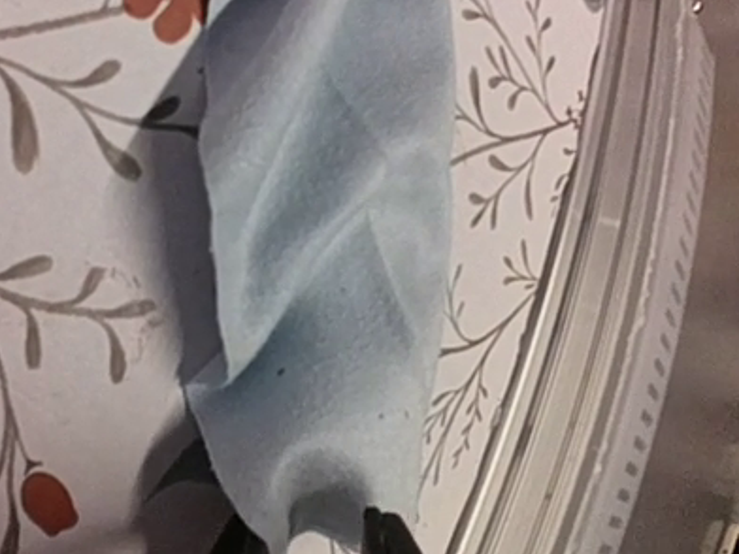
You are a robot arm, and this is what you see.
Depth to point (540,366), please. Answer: Maybe 17.3 cm.
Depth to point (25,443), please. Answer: Maybe 7.6 cm.
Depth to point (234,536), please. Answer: Maybe 8.3 cm.
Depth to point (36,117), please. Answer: Maybe 7.3 cm.
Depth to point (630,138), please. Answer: Maybe 21.4 cm.
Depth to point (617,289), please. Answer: Maybe 20.9 cm.
